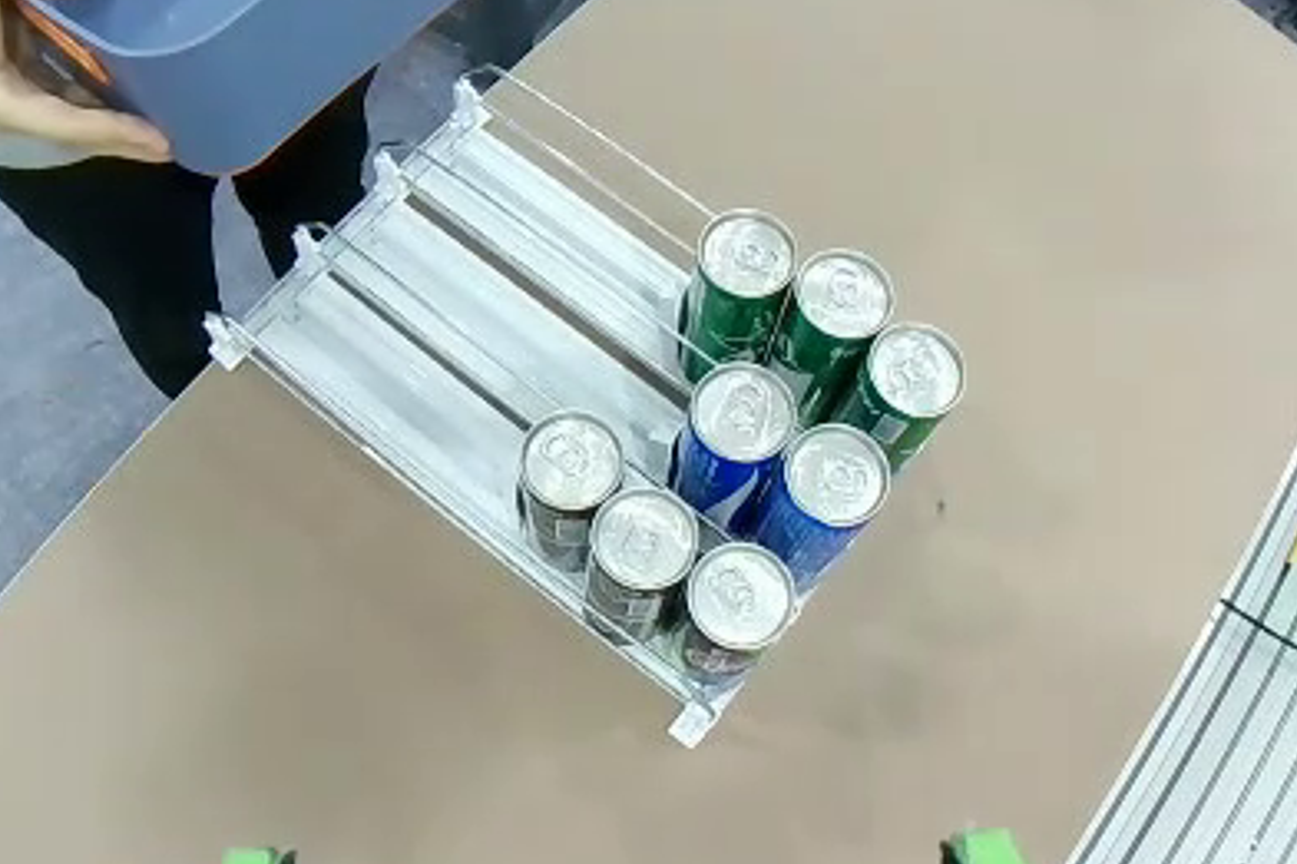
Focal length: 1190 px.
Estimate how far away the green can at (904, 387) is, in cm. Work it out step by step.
Actual span ≈ 4.8 cm
Edge pixels: (868, 358), (942, 419)
Apparent span = √((942 − 868)² + (419 − 358)²) = 96 px
Depth = focal length × actual span ÷ apparent span = 1190 × 4.8 ÷ 96 = 59.5 cm
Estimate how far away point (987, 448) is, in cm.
72.4
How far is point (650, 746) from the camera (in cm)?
65.5
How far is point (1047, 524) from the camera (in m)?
0.71
